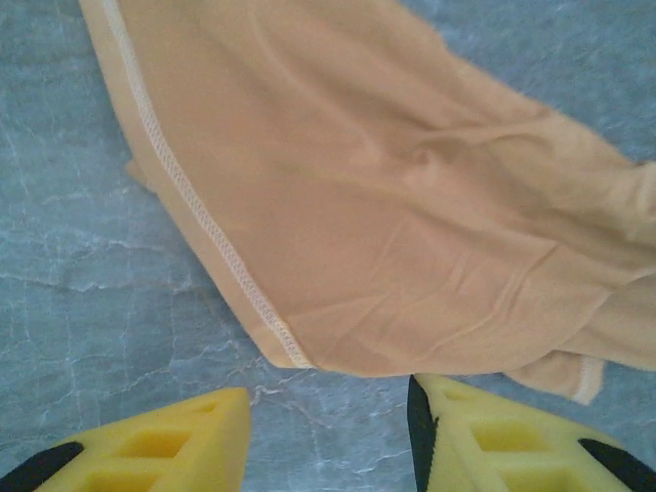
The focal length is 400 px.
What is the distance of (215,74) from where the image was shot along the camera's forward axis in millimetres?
206

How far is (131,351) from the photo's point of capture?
0.191m

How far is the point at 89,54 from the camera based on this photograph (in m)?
0.189

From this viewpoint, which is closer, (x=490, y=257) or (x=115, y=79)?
(x=115, y=79)

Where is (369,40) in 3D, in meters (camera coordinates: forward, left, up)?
(0.231, -0.027, 0.119)

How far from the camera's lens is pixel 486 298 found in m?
0.240

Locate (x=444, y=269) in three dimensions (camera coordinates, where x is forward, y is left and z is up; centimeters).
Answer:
(23.4, -7.0, -1.3)

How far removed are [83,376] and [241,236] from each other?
0.320 feet

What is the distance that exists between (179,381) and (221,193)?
9.6 cm

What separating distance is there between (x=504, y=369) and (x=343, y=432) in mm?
106

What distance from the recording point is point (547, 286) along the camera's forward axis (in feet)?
0.833

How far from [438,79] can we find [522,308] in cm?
14.9

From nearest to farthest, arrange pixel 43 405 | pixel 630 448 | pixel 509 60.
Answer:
pixel 43 405 < pixel 509 60 < pixel 630 448

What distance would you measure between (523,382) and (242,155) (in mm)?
220

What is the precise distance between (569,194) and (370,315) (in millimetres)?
156

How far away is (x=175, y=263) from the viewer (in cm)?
19.8

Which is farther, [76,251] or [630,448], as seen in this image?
[630,448]

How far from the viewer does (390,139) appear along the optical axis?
0.758ft

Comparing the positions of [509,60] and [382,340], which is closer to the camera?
[382,340]

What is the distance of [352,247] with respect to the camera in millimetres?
221

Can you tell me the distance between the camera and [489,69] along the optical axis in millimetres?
255

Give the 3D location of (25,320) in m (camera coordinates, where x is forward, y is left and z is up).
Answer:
(0.178, 0.133, -0.033)

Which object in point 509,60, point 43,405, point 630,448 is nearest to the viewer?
point 43,405
